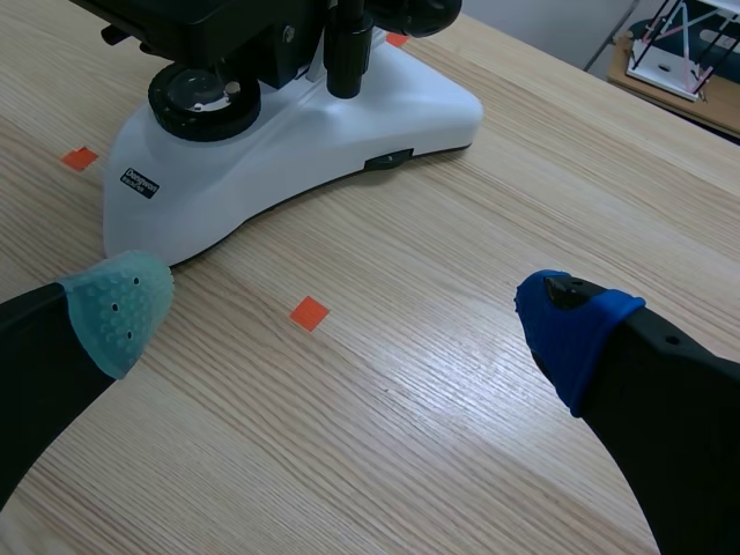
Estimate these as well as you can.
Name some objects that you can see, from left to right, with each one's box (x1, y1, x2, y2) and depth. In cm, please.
1. orange tape square: [61, 147, 98, 171], 33.5 cm
2. white and black microscope: [73, 0, 483, 265], 27.3 cm
3. orange tape square: [290, 296, 330, 332], 30.1 cm
4. orange tape square: [387, 34, 409, 47], 44.9 cm
5. white metal frame stand: [627, 0, 740, 101], 99.5 cm

